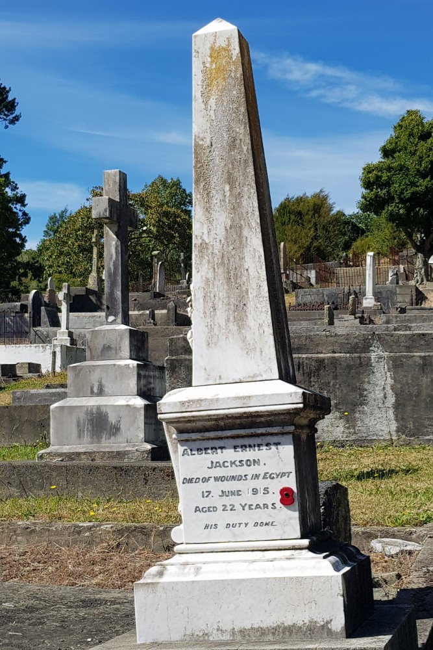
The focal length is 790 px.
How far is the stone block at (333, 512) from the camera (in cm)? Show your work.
Edges: (333, 481), (337, 541)
Actual size ≈ 37.2 cm
Apparent size = sqrt((337 - 333)^2 + (541 - 481)^2) = 60 px
Distance from the camera = focal length * actual size / apparent size = 790 * 37.2 / 60 = 489.8 cm
